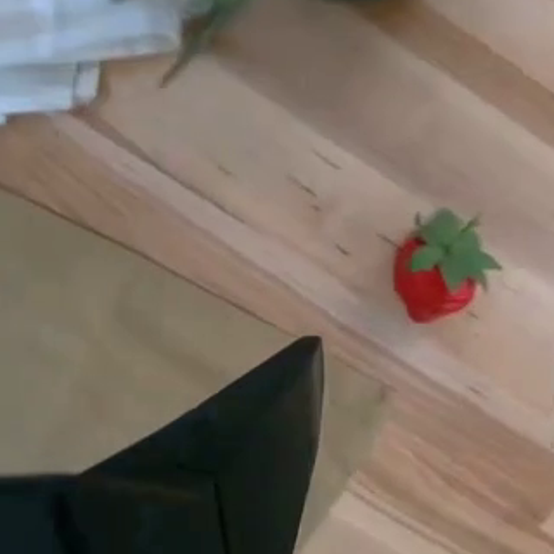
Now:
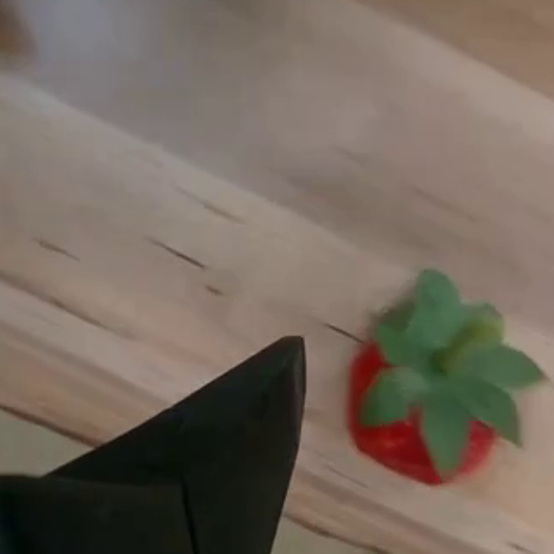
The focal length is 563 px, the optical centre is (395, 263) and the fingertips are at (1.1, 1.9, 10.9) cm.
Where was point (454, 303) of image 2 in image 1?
[456, 227]
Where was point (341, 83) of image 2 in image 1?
[410, 101]
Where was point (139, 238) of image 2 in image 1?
[279, 172]
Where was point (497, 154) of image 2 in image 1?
[488, 149]
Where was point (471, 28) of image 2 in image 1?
[483, 84]
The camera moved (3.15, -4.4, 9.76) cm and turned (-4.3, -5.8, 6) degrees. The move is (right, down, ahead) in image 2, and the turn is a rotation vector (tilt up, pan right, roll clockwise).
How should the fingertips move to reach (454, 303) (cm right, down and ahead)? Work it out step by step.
In image 1: (456, 227)
Lens distortion: small
Corrected for the turn = (456, 227) rotated by (4.3, 5.8, -6) degrees = (509, 174)
Parallax in y = 174 − 303 = -129 px
Pixels from centre = 174 − 263 = -89 px
Depth = (focal length × move down − pixels from centre × move ahead) / parallax = (563 × (-4.4) − (-89) × 9.76) / (-129) = (-2477.2 − (-868.64)) / (-129) = -1608.56 / (-129) = 12.5 cm
Right of the camera = (x − centre x) × depth / focal length = (454 − 395) × 12.5 / 563 = 1.3 cm
Down from the camera = (y − centre y) × depth / focal length = (303 − 263) × 12.5 / 563 = 0.9 cm
From the fingertips = (right, down, depth) − fingertips = (1.3, 0.9, 12.5) − (1.1, 1.9, 10.9) = (0.2, -1.0, 1.6) cm
Between the fingers? no
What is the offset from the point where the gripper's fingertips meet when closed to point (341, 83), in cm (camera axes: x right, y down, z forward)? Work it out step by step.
In image 1: (410, 101)
Lens distortion: small
Corrected for the turn = (410, 101) rotated by (4.3, 5.8, -6) degrees = (449, 49)
Parallax in x = 449 − 341 = 108 px
Pixels from centre = 449 − 395 = 54 px
Depth = (focal length × move right − pixels from centre × move ahead) / parallax = (563 × 3.15 − 54 × 9.76) / 108 = (1773.45 − 527.04) / 108 = 1246.41 / 108 = 11.5 cm
Right of the camera = (x − centre x) × depth / focal length = (341 − 395) × 11.5 / 563 = -1.1 cm
Down from the camera = (y − centre y) × depth / focal length = (83 − 263) × 11.5 / 563 = -3.7 cm
From the fingertips = (right, down, depth) − fingertips = (-1.1, -3.7, 11.5) − (1.1, 1.9, 10.9) = (-2.2, -5.6, 0.6) cm
Between the fingers? no
